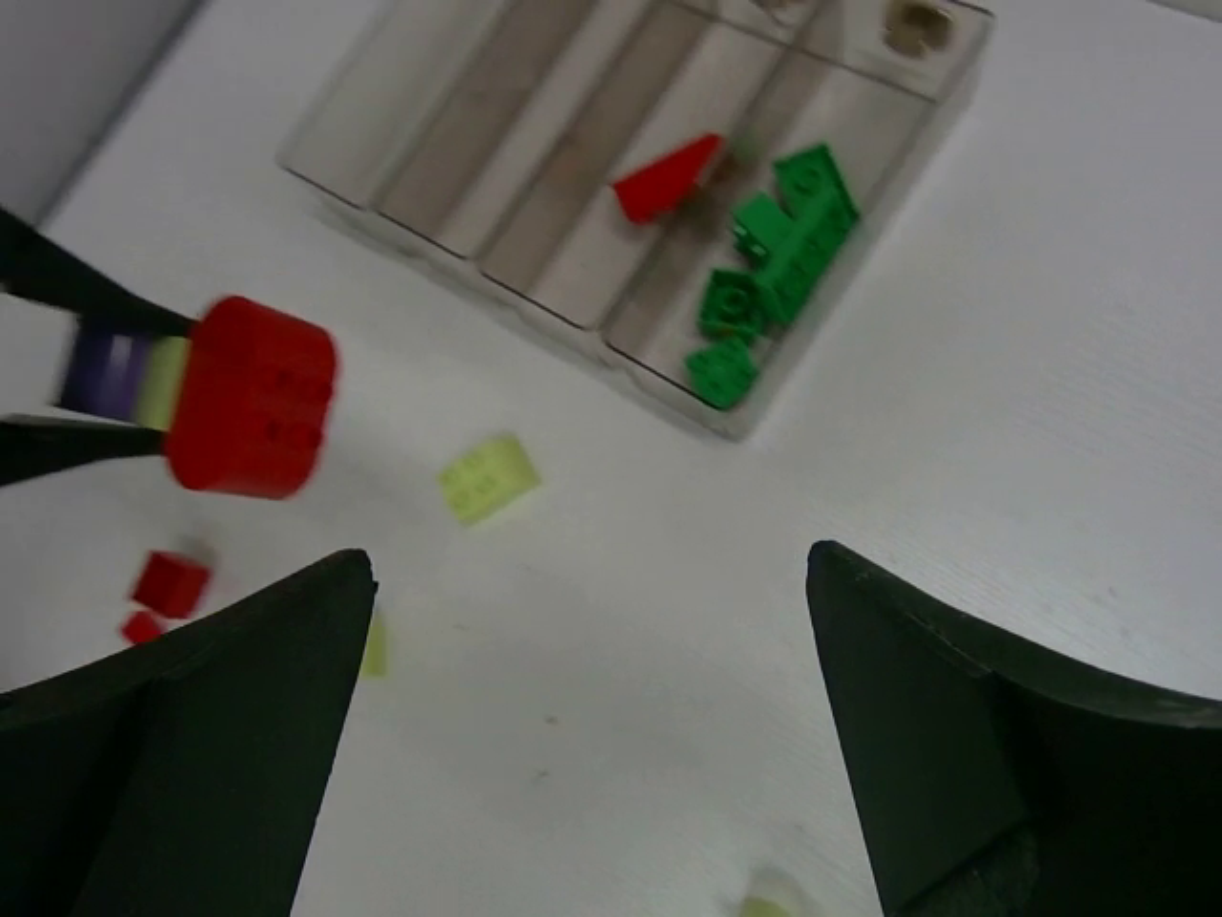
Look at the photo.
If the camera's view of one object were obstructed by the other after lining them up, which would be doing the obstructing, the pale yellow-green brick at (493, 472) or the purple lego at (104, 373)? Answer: the purple lego
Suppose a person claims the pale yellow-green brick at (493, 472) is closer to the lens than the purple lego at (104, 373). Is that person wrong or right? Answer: wrong
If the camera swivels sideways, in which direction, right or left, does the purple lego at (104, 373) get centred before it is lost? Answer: left
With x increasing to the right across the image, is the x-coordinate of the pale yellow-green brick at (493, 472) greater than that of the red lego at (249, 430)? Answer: yes
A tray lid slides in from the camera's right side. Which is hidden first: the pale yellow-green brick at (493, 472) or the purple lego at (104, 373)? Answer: the pale yellow-green brick
